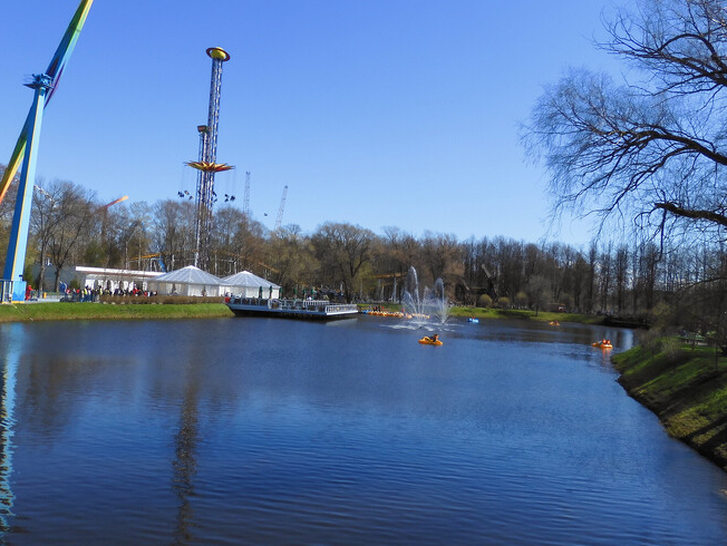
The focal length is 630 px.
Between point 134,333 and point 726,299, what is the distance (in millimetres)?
29247

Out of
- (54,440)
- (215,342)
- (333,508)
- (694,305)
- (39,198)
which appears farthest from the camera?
(39,198)

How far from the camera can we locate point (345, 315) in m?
72.4

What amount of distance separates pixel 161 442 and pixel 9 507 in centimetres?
384

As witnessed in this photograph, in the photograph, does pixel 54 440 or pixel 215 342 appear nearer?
pixel 54 440

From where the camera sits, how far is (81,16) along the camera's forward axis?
40.4 m

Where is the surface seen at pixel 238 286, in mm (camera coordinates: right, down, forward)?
(-14230, 1547, 70573)

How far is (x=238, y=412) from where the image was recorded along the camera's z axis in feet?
50.4

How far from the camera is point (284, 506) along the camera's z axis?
29.9 feet

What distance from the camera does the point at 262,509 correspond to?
351 inches

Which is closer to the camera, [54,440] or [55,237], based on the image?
[54,440]

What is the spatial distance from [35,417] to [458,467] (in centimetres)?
886

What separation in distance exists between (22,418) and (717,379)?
60.6 ft

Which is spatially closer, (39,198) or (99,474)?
(99,474)

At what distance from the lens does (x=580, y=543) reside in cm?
856

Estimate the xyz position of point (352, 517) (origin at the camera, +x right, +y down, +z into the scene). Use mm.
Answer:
(-156, 3423, 8902)

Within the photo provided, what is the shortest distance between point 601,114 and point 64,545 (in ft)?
39.9

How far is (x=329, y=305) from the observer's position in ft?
231

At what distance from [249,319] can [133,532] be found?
171 ft

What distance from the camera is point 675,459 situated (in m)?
13.8

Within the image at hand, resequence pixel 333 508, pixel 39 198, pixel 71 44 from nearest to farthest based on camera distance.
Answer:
pixel 333 508 < pixel 71 44 < pixel 39 198

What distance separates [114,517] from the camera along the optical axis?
8.27 metres

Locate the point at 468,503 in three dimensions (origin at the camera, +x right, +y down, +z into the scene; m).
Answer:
(1.64, 3.59, 9.95)
